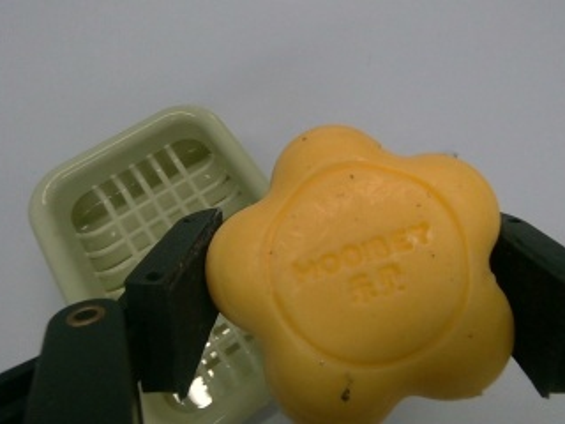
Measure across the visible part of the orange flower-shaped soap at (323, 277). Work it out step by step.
Physical size: about 5.3 cm
Edges: (210, 291), (487, 257)
Size in pixels = sqrt((487 - 210)^2 + (291 - 257)^2) = 279 px
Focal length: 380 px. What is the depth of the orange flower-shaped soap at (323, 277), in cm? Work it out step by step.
Distance = focal length * physical size / size in pixels = 380 * 5.3 / 279 = 7.2 cm
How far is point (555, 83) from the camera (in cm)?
21.6
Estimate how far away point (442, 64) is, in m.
0.22
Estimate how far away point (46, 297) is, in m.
0.17
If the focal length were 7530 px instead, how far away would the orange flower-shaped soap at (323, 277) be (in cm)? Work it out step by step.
Distance = focal length * physical size / size in pixels = 7530 * 5.3 / 279 = 143.0 cm
